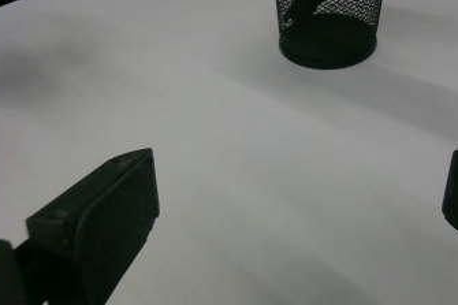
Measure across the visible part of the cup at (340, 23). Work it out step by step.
Actual size ≈ 7.6 cm
Endpoints: (278, 23), (378, 23)
Apparent size = 378 - 278 = 100 px
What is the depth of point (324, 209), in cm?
15.4
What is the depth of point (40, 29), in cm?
33.2
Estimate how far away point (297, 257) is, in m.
0.139
